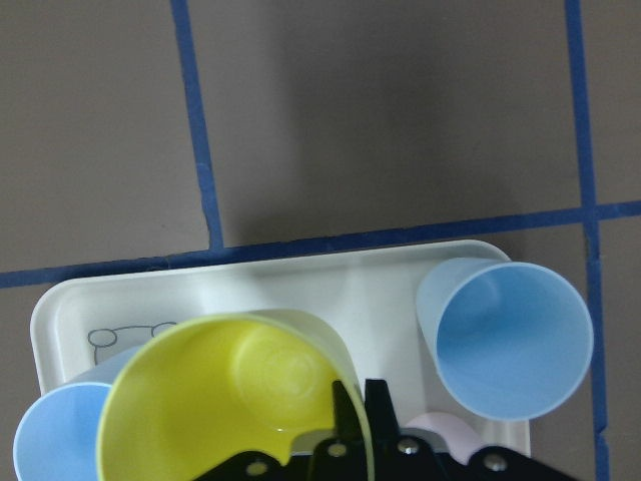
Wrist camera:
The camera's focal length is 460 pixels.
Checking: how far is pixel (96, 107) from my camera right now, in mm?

approximately 284 millimetres

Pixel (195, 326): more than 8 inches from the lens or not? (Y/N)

N

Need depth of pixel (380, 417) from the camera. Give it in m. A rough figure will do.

approximately 0.13 metres

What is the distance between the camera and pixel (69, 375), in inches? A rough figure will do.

approximately 12 inches

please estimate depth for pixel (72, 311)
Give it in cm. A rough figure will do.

approximately 29 centimetres

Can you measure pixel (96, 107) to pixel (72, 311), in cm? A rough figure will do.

approximately 13 centimetres

